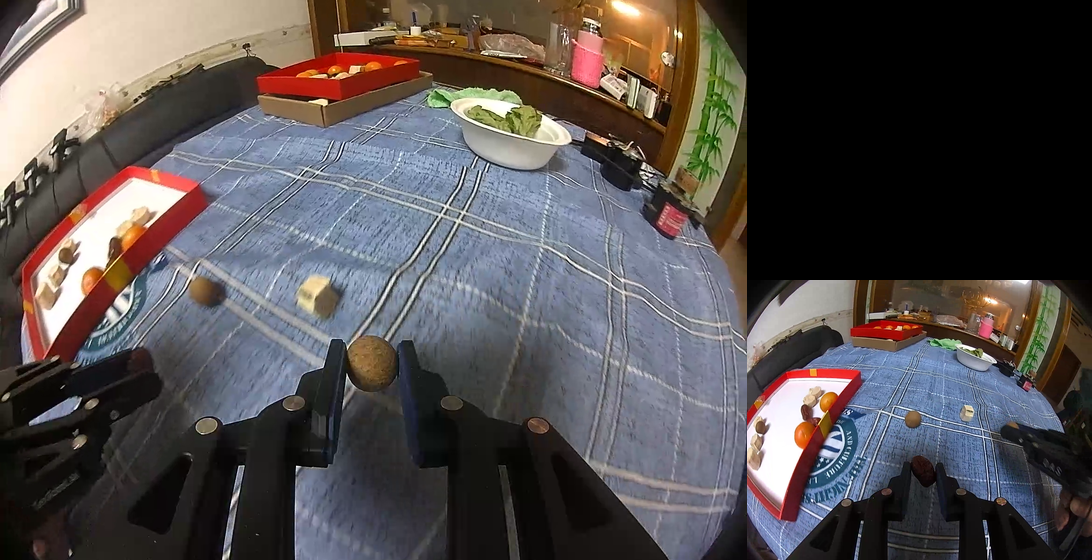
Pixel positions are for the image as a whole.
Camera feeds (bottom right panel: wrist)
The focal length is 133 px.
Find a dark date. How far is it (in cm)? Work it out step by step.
Location: (922, 470)
Endpoints: (913, 456), (933, 483)
Apparent span = sqrt((933 - 913)^2 + (483 - 456)^2) = 34 px
True span ≈ 3.1 cm
Depth = focal length * true span / apparent span = 133 * 3.1 / 34 = 12.1 cm
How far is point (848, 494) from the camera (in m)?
0.112
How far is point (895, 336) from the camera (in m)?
0.354
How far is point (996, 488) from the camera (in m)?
0.137
